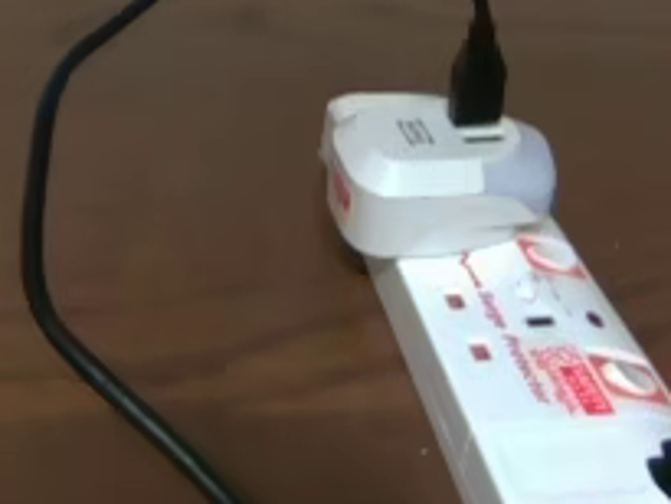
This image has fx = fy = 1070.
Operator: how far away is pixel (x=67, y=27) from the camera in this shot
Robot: It's 51.1 cm away.
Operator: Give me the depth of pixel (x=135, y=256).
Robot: Looks like 37.8 cm.
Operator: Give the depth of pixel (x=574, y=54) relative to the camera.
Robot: Somewhere near 53.8 cm.
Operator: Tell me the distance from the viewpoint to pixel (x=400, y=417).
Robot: I'd estimate 33.6 cm.
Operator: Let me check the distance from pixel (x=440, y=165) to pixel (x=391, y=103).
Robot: Around 3.2 cm.
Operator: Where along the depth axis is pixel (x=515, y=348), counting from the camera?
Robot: I'd estimate 32.6 cm.
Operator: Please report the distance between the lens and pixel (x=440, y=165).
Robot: I'd say 34.3 cm.
